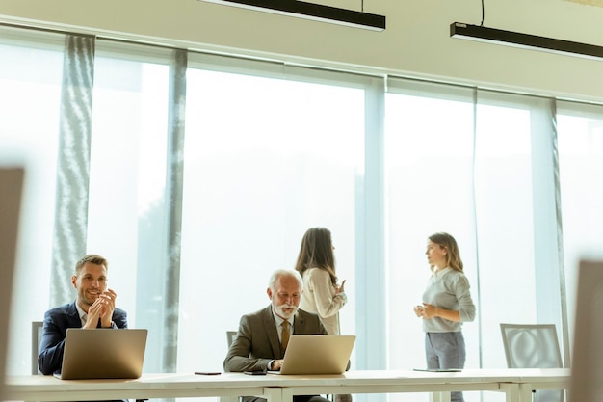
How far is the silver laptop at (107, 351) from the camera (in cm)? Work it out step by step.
Opposite edges: (62, 354), (145, 353)
Actual size: about 33.6 cm
Apparent size = sqrt((145 - 62)^2 + (354 - 353)^2) = 83 px
Focal length: about 770 px
Distance from the camera = focal length * actual size / apparent size = 770 * 33.6 / 83 = 311.7 cm
